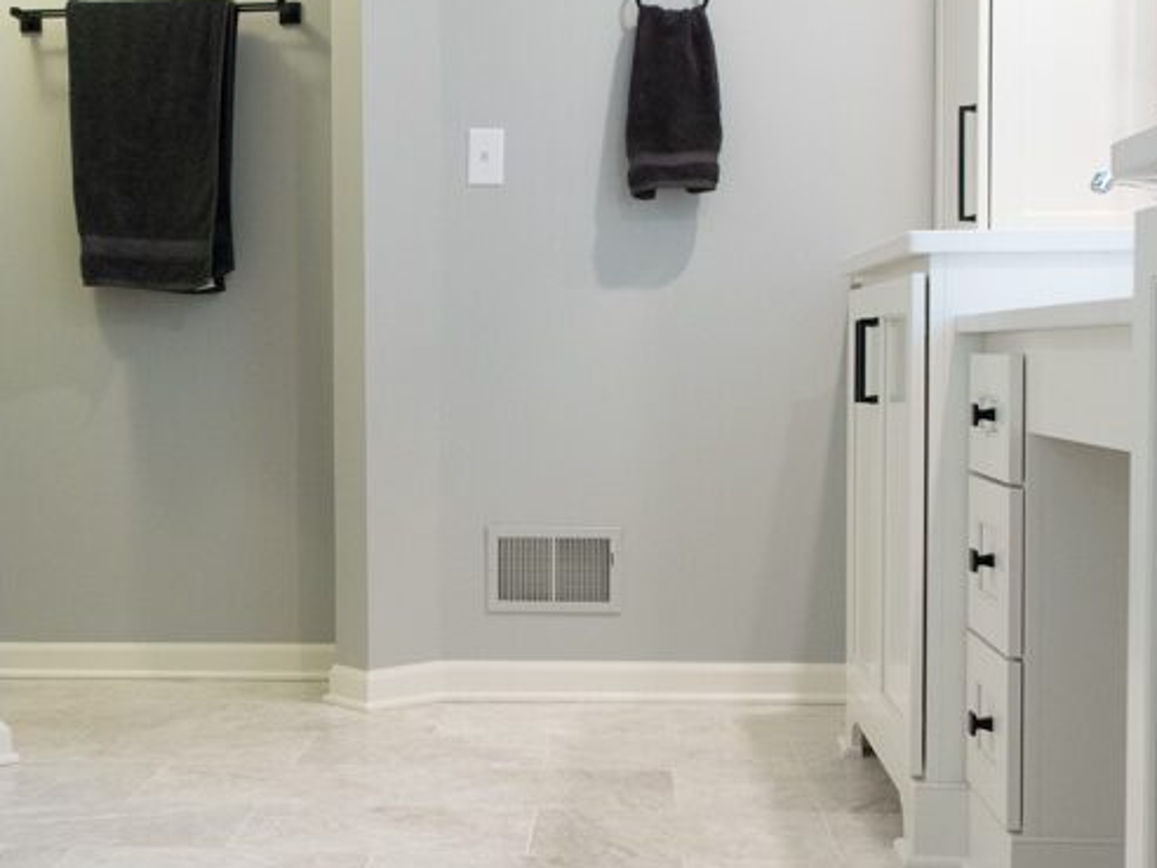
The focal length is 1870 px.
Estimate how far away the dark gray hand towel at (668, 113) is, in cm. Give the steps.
Edges: (654, 4), (653, 197)
True size ≈ 39.1 cm
Size in pixels = √((654 - 653)² + (197 - 4)²) = 193 px
Distance = focal length × true size / size in pixels = 1870 × 39.1 / 193 = 378.8 cm
